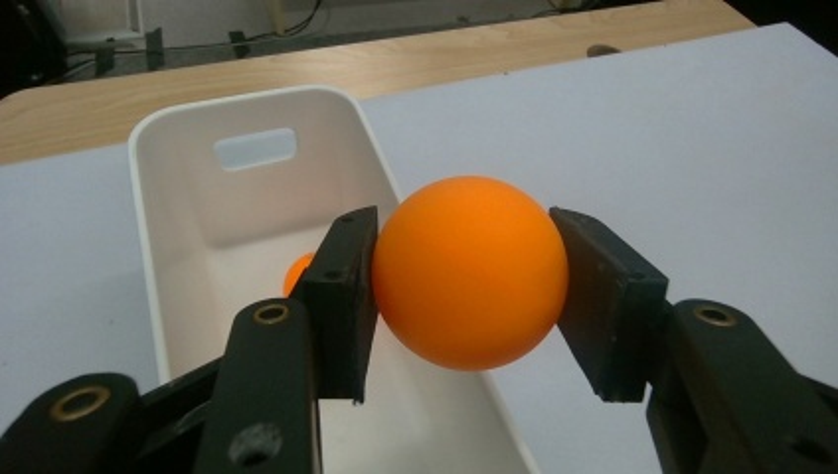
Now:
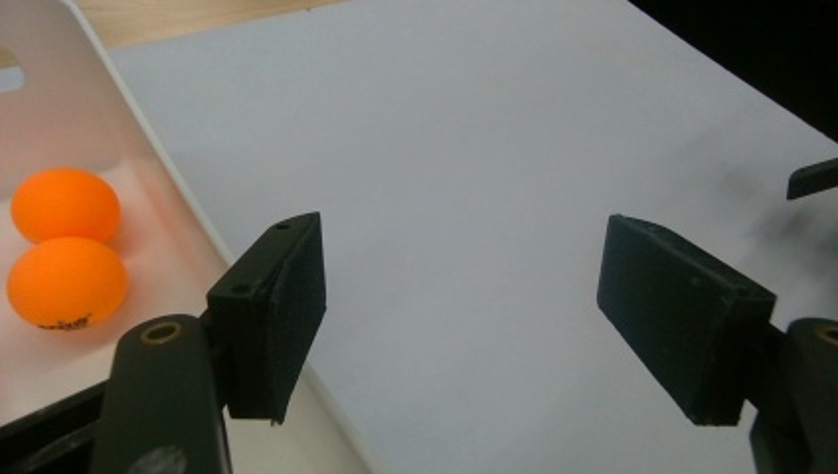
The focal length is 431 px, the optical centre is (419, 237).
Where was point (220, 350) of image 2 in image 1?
on the gripper
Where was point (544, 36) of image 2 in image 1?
[751, 116]
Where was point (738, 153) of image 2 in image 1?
out of view
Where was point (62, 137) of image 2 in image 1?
[307, 195]
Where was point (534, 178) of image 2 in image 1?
[732, 287]
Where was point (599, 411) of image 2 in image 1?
out of view
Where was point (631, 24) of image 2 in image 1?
out of view
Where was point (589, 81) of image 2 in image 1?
[805, 175]
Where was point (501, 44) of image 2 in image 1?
[700, 123]
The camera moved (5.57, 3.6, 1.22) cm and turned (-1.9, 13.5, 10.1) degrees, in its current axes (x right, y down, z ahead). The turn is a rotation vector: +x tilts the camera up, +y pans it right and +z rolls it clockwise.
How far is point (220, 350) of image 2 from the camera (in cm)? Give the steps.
Match in image 1: it moves with the camera, so can't triangulate
Depth by eye: about 6.8 cm
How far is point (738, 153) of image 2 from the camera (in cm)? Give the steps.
Match in image 1: out of view, so can't triangulate
Depth by eye: about 40.1 cm
